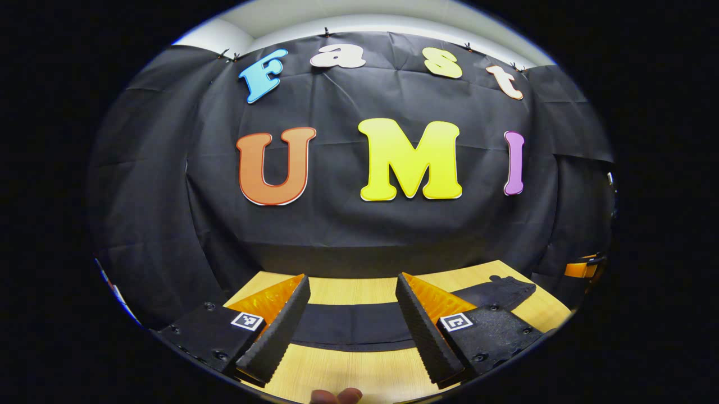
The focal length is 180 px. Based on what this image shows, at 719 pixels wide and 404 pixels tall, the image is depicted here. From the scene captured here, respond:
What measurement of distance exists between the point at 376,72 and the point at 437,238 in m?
0.701

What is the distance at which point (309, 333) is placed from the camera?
0.337 meters

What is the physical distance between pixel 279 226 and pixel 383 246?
355mm

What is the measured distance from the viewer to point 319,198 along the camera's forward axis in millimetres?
545

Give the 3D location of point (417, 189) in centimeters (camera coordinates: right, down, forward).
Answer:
(18.2, -5.7, 53.1)

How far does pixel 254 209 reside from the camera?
1.802 feet

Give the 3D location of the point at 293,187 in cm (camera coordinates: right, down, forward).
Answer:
(-20.6, -6.8, 54.0)

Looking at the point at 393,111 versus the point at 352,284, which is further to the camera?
the point at 352,284

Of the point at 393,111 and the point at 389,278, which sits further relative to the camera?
the point at 389,278

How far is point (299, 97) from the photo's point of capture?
0.498 metres

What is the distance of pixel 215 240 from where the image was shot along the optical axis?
56.8cm

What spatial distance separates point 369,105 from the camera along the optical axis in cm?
49.4

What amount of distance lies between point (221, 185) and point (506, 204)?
110.7cm

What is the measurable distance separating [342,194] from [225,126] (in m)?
0.587

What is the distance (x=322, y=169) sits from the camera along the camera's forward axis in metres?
0.532

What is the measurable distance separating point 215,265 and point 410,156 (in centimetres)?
92.5

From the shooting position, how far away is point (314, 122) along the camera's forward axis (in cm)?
51.2

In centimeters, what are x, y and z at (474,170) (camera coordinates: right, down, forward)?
(40.1, -13.8, 51.6)

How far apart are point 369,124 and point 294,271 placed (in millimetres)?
641

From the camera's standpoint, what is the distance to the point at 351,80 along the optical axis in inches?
18.63
